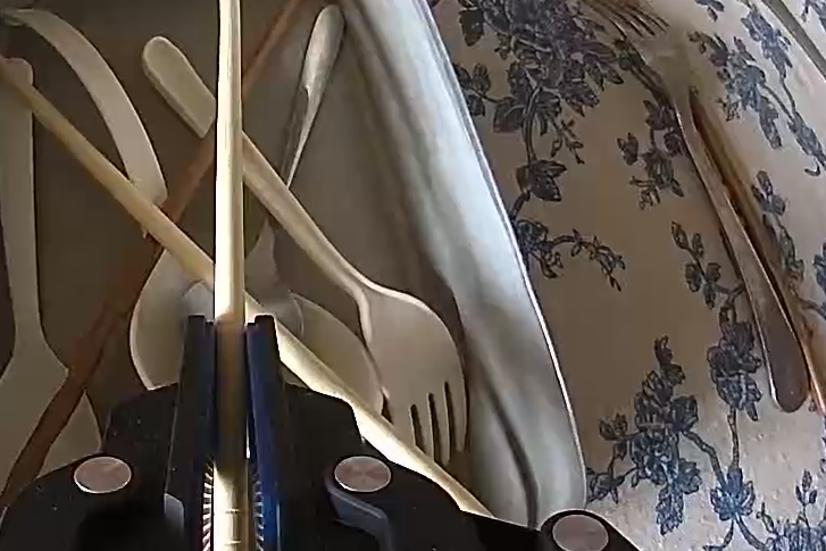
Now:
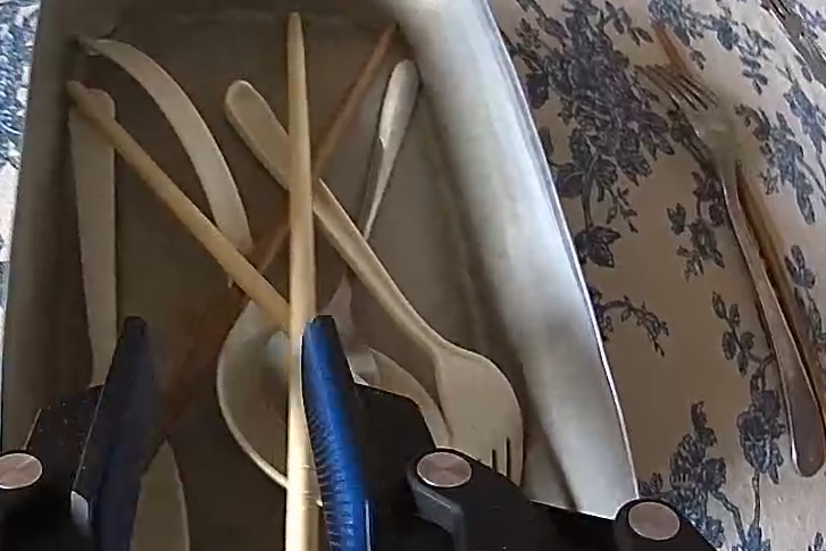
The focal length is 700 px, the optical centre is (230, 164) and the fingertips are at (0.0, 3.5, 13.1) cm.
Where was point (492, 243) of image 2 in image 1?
[418, 182]
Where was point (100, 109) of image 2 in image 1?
[19, 77]
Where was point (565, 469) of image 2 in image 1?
[509, 415]
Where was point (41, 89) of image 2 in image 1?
out of view
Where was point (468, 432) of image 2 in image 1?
[400, 375]
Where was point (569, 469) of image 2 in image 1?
[514, 415]
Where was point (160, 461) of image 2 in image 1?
[76, 422]
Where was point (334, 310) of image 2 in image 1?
[257, 262]
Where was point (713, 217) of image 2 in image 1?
[668, 145]
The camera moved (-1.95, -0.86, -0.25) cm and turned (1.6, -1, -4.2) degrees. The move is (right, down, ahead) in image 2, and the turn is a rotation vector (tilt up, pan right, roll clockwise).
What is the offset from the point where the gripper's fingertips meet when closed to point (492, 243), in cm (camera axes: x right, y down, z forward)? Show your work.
Same point in image 1: (418, 182)
Lens distortion: too large to triangulate
Estimated depth ≈ 18.3 cm
Right of the camera ≈ 7.2 cm
Down from the camera ≈ 2.2 cm
Offset = (right, down, depth) - fingertips = (7.2, 2.2, 18.3) - (0.0, 3.5, 13.1) = (7.2, -1.3, 5.2) cm
Between the fingers? no
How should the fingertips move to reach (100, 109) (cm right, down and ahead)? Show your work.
Same point in image 1: (19, 77)
Lens distortion: too large to triangulate
Estimated depth ≈ 20.1 cm
Right of the camera = (x - centre x) × depth / focal length = (100 - 230) × 20.1 / 700 = -3.7 cm
Down from the camera = (y - centre y) × depth / focal length = (109 - 164) × 20.1 / 700 = -1.6 cm
Offset = (right, down, depth) - fingertips = (-3.7, -1.6, 20.1) - (0.0, 3.5, 13.1) = (-3.7, -5.1, 7.0) cm
Between the fingers? no
